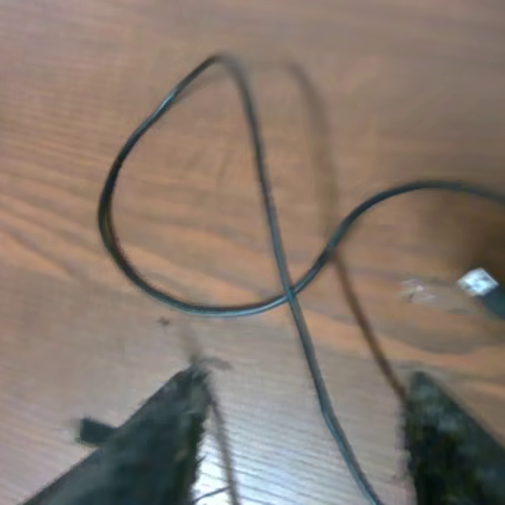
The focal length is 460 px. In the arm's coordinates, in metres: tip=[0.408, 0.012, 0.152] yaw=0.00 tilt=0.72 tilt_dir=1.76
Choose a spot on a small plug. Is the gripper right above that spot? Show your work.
Small plug: at (481, 285)
Going straight down, the gripper lands at: (350, 395)
Error right in the picture ≈ 0.073 m
Error up in the picture ≈ 0.058 m
Picture right, in the arm's axes = (cos(yaw), sin(yaw)) = (cos(0.00), sin(0.00)) = (1.000, 0.000)
Picture up, in the arm's axes = (-sin(yaw), cos(yaw)) = (0.000, 1.000)
Move = error right × picture right + error up × picture up = 0.073 × (1.000, 0.000) + 0.058 × (0.000, 1.000) = (0.073, 0.058) m
New position = tip + move = (0.408, 0.012) + (0.073, 0.058) = (0.481, 0.070) m
Length of the move = √(0.073² + 0.058²) = 0.093 m
Lined up (within 0.02 m)? 0.093 ≥ 0.02, so no
